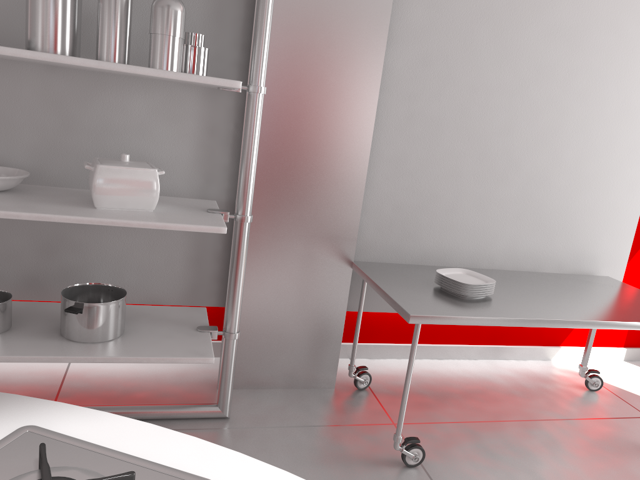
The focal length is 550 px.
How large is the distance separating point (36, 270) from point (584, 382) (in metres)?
3.07

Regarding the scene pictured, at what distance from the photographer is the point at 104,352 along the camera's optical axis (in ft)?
6.66

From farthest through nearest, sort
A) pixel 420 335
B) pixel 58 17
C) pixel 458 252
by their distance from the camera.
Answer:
pixel 420 335 > pixel 458 252 > pixel 58 17

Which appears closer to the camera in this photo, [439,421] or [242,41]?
[242,41]

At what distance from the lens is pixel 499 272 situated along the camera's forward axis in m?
2.90

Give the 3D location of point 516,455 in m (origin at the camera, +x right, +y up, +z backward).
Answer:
(0.88, -0.96, -2.48)

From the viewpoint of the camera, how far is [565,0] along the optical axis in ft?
8.93

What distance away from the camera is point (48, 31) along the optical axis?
1.81 metres

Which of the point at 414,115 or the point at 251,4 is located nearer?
the point at 251,4

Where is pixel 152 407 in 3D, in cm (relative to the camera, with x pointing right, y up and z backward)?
(-71, -71, -236)

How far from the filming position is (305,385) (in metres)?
2.81

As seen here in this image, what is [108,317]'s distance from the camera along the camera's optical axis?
2093mm

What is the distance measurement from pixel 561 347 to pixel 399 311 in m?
1.99

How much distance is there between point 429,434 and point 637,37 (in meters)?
2.28

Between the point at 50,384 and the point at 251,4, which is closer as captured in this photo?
the point at 251,4

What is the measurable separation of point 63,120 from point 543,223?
7.94ft

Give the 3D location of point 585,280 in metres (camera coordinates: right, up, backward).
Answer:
(1.42, -0.22, -2.97)

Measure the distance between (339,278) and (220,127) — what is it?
906 mm

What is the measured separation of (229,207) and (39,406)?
1.77 metres

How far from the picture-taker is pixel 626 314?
2.45m

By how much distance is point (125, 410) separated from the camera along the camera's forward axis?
2321 millimetres

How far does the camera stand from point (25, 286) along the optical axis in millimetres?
2419

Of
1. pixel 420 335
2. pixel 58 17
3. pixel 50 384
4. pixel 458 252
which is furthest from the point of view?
pixel 420 335
